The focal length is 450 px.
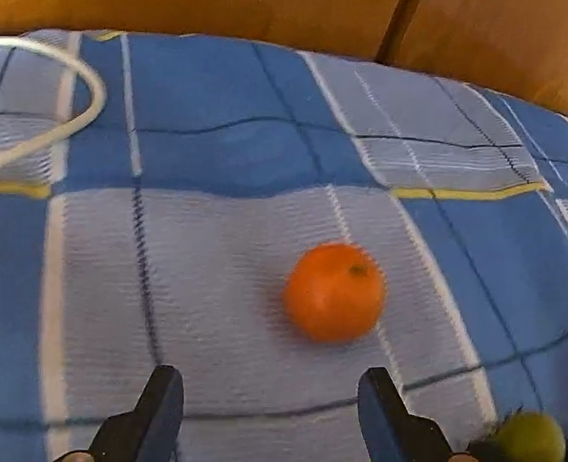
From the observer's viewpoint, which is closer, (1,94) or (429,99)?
(1,94)

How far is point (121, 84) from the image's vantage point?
247 millimetres

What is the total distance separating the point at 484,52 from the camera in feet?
1.347

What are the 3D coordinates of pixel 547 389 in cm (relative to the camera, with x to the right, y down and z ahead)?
(13.4, 7.8, 19.0)

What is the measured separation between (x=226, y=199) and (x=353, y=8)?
237 mm

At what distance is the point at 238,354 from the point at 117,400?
4.8 cm

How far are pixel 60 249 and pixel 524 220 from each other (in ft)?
0.888

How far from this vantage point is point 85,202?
0.183 meters

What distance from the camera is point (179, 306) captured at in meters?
0.167

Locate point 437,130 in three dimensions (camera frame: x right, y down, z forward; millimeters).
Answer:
(113, -75, 314)

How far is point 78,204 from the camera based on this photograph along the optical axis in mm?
181

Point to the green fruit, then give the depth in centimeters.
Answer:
(530, 443), 14.2 centimeters

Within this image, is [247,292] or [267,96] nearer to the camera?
[247,292]

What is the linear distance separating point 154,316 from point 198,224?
50 millimetres

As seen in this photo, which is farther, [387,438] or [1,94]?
[1,94]

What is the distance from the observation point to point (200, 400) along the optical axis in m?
0.147

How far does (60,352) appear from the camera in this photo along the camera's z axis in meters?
0.140

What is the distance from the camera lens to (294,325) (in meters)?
0.178
